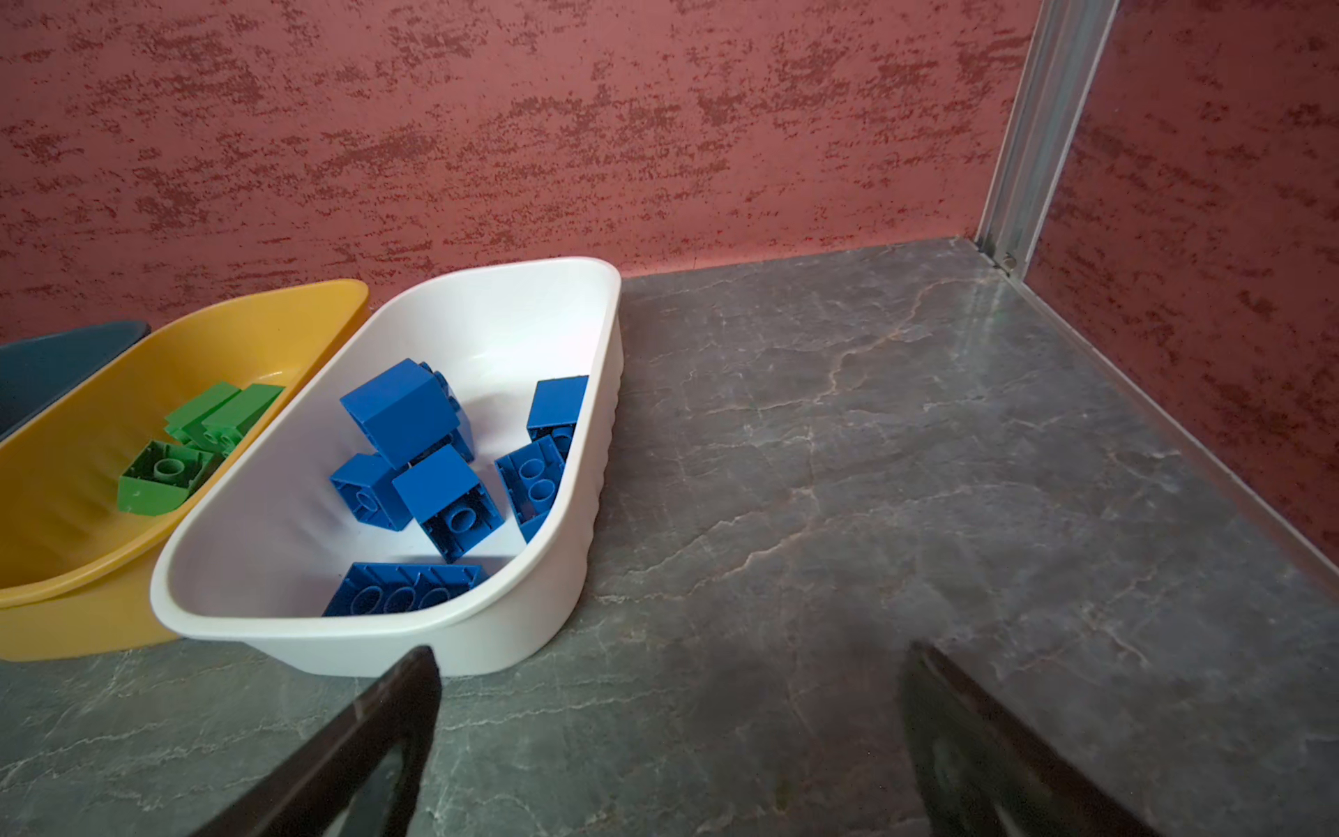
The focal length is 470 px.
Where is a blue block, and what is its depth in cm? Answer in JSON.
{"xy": [448, 501], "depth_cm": 21.9}
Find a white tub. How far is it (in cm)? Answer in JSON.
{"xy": [504, 326], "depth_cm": 35.2}
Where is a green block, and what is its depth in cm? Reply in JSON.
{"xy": [164, 475], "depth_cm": 28.8}
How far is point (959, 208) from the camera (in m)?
0.428
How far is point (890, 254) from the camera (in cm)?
39.5
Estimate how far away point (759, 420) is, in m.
0.279
